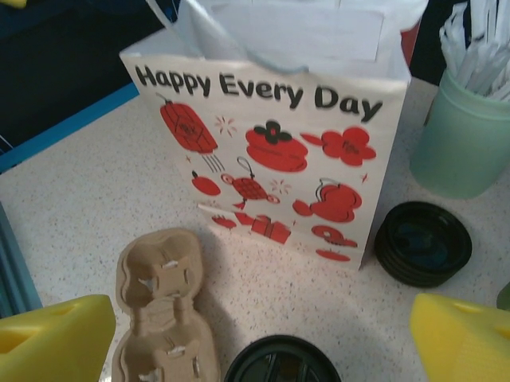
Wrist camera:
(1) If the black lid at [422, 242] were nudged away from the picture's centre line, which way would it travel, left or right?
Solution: Right
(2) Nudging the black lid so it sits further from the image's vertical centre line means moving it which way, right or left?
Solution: Right
